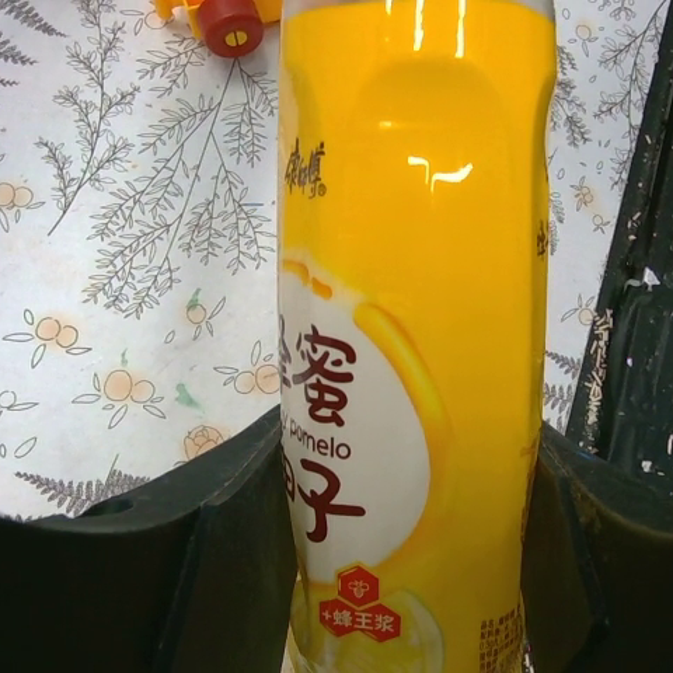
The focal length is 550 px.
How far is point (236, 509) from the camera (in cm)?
8.2
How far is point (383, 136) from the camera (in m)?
0.073
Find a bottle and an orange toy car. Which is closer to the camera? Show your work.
Bottle: at (414, 192), depth ≈ 7.4 cm
Orange toy car: at (226, 24), depth ≈ 23.2 cm
Compare the depths: 7.4 < 23.2
Answer: bottle
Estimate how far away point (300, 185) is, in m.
0.079
